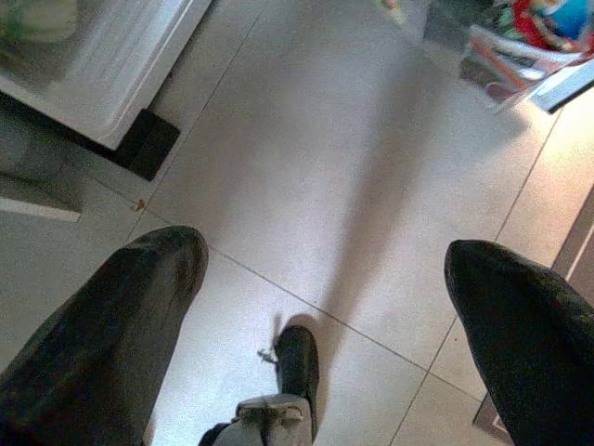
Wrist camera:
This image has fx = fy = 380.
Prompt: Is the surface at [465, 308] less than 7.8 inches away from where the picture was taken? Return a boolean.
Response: True

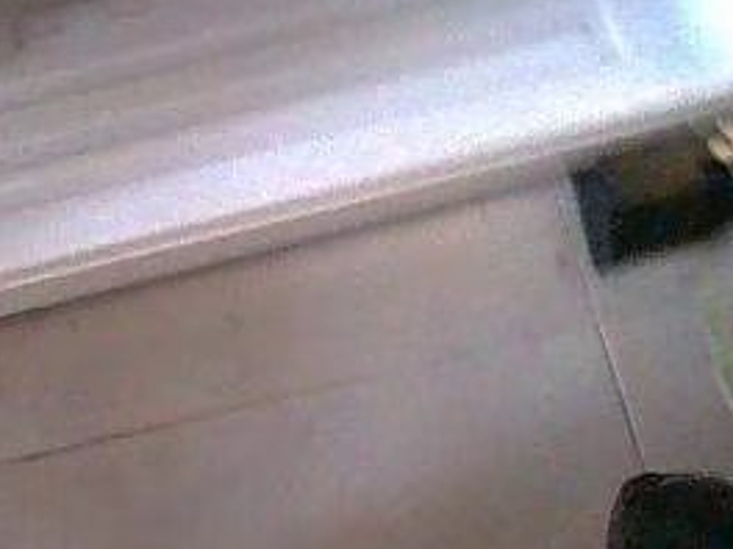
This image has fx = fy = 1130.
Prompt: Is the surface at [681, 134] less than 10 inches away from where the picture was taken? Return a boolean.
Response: False

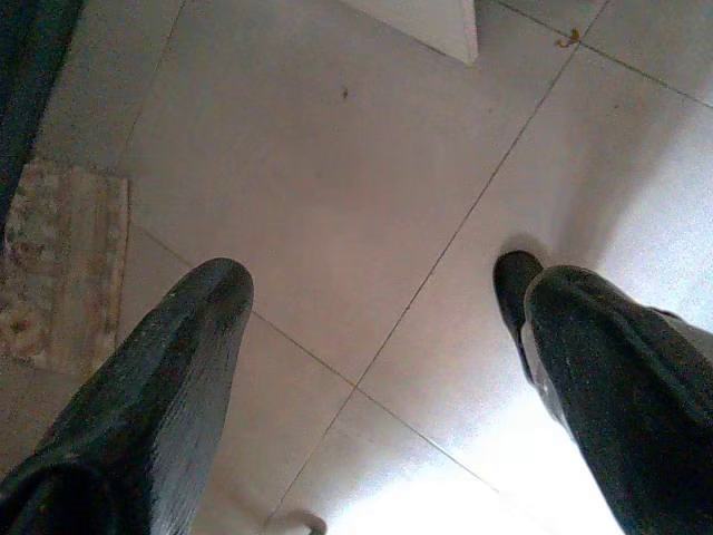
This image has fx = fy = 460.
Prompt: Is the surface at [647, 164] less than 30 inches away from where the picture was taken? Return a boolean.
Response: True

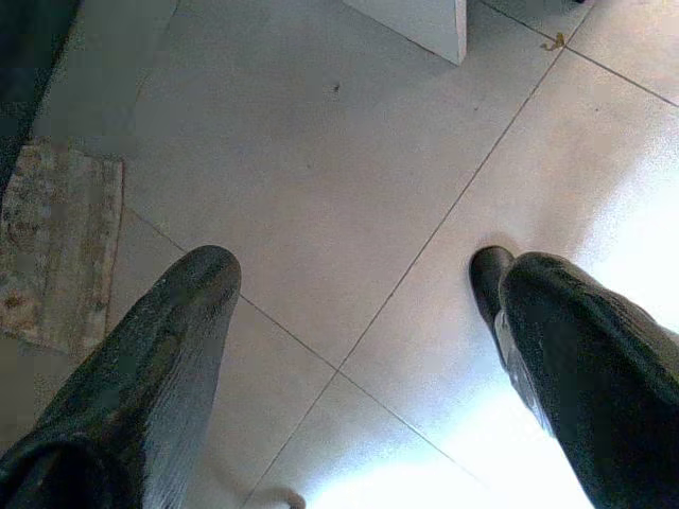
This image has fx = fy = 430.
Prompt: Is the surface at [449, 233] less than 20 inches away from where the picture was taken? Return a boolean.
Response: False

